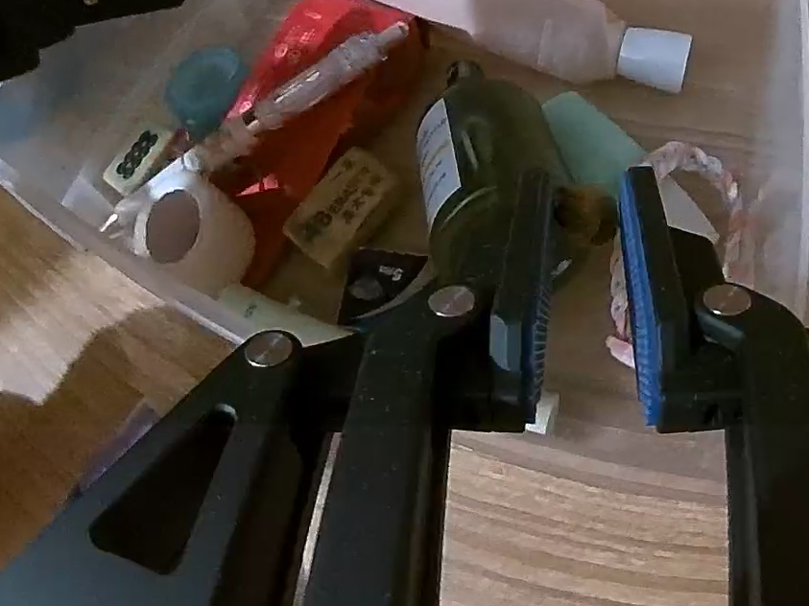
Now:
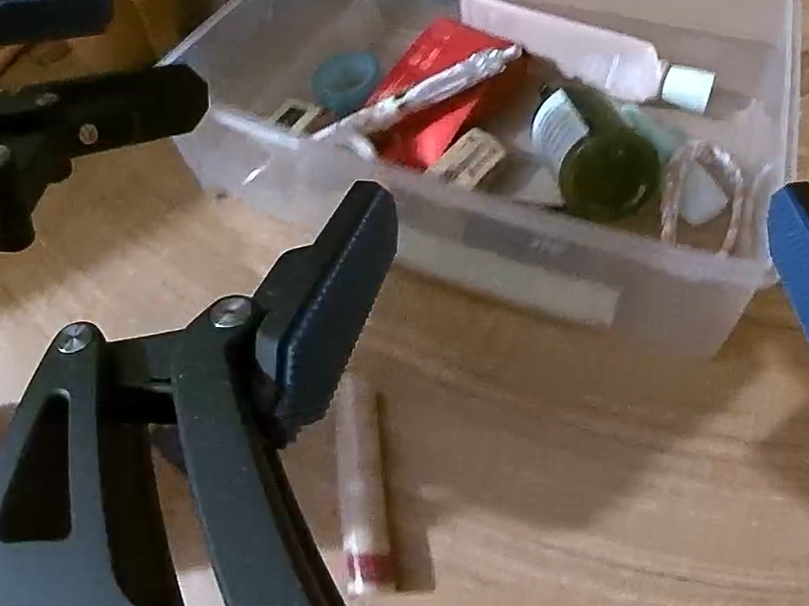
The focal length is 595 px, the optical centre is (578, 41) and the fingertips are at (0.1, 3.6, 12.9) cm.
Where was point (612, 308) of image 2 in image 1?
[549, 421]
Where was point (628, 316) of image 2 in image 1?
[576, 432]
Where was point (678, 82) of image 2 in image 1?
[640, 52]
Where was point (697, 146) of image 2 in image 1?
[671, 151]
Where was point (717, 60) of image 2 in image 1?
[696, 13]
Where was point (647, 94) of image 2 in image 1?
[596, 71]
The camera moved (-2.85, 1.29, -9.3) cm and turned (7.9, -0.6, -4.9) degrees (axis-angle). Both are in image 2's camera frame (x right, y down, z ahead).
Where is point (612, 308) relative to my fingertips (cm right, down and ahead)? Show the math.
Same point in image 1: (549, 421)
Lens distortion: too large to triangulate
Depth by eye ≈ 18.8 cm
Right of the camera ≈ 1.2 cm
Down from the camera ≈ 9.1 cm
Offset = (right, down, depth) - fingertips = (1.2, 9.1, 18.8) - (0.1, 3.6, 12.9) = (1.1, 5.5, 5.9) cm
Between the fingers? no
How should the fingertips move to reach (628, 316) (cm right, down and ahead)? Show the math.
Same point in image 1: (576, 432)
Lens distortion: too large to triangulate
Depth by eye ≈ 19.0 cm
Right of the camera ≈ 1.7 cm
Down from the camera ≈ 9.6 cm
Offset = (right, down, depth) - fingertips = (1.7, 9.6, 19.0) - (0.1, 3.6, 12.9) = (1.6, 6.0, 6.1) cm
Between the fingers? no
